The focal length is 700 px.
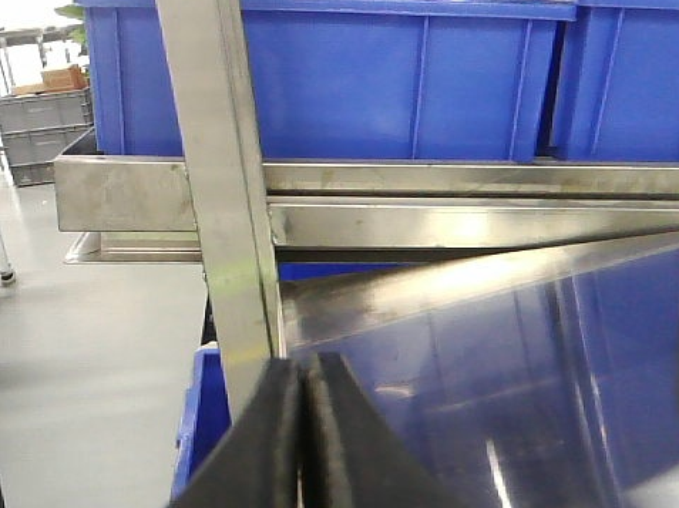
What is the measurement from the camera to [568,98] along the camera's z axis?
0.719 metres

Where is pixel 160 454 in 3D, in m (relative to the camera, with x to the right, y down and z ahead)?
(-0.443, 0.497, 1.748)

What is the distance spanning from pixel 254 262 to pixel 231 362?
95 mm

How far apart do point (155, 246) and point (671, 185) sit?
501mm

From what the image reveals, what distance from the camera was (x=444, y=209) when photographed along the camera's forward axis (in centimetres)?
64.9

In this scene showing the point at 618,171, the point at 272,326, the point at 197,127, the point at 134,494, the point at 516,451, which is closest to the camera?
the point at 516,451

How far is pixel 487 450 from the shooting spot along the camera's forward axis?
1.242 ft

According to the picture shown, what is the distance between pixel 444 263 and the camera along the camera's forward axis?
63.0 centimetres

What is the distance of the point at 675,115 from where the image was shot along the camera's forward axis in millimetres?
724

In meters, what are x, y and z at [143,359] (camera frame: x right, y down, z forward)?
(-0.615, 0.331, 2.197)

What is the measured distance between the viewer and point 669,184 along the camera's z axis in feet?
2.293

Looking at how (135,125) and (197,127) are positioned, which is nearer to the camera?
(197,127)

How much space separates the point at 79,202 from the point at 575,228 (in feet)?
1.508

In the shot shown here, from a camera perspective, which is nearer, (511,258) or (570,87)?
(511,258)

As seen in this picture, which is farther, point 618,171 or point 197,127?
point 618,171

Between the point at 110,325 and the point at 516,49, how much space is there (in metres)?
2.065

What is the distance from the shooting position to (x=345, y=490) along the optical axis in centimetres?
8.0

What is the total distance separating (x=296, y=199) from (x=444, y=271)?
147mm

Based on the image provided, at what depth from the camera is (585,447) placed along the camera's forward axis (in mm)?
377

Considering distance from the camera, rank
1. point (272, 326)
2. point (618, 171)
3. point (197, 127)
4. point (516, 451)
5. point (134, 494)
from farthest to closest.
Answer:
point (134, 494), point (618, 171), point (272, 326), point (197, 127), point (516, 451)

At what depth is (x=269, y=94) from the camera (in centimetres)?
67.4

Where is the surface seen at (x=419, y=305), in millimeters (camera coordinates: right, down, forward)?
(62, 40, 554)

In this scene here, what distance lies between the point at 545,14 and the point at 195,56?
0.334 metres
